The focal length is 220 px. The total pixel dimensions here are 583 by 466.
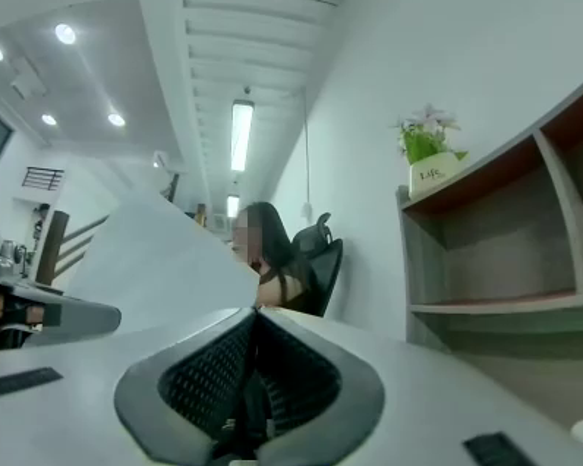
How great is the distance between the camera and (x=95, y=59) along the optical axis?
152.9cm

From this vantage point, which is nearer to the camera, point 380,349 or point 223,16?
point 380,349

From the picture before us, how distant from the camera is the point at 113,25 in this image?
1.224 m

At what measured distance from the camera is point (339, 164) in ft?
3.842

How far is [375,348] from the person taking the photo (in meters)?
0.081

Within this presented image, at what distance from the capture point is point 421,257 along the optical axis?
1.548 feet

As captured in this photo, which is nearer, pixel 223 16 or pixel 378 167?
pixel 378 167

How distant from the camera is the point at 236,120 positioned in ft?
6.342

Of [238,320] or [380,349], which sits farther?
[238,320]

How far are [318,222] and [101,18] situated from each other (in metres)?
2.978

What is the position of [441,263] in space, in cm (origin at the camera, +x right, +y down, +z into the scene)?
(35.1, 8.0, 48.7)

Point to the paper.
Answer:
(150, 248)

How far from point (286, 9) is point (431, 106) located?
1769mm

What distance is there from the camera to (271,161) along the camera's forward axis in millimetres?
3167

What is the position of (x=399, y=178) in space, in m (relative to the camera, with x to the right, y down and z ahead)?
(0.366, -0.173, 0.705)

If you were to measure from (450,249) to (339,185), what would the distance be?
0.739 m

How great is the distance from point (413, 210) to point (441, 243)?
116 mm

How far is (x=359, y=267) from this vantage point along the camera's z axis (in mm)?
887
